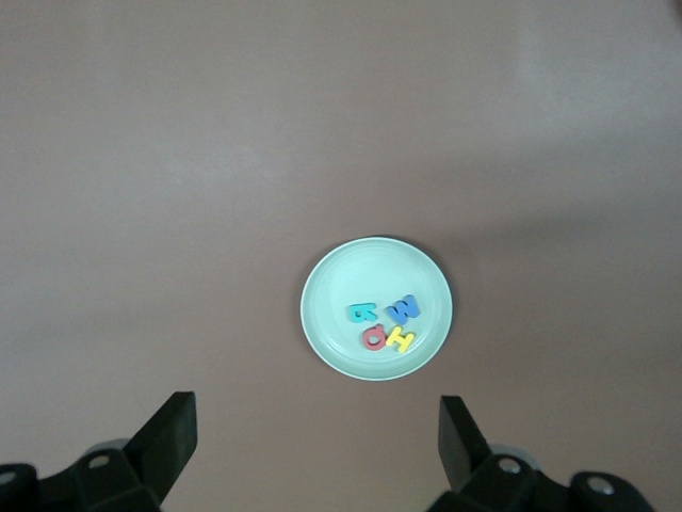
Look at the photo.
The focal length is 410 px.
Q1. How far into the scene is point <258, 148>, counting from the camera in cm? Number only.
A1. 53.0

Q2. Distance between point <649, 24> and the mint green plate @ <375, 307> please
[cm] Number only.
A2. 47.6

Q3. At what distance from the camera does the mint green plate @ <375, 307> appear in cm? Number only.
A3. 56.9

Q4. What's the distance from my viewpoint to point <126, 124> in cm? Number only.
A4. 52.8

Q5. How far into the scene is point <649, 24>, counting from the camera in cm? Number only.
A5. 48.7

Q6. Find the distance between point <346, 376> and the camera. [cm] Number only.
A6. 59.7

